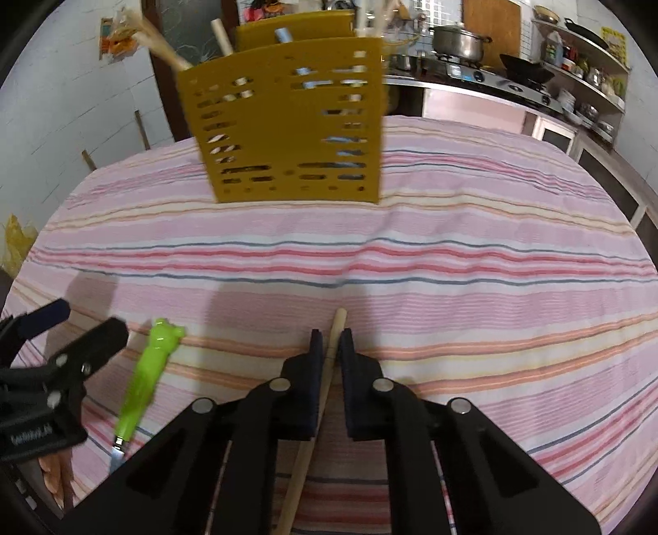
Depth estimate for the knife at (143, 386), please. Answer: Approx. 0.102 m
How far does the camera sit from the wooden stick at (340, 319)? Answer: Approx. 0.130 m
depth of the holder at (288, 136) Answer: Approx. 0.164 m
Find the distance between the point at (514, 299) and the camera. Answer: Approx. 0.127 m
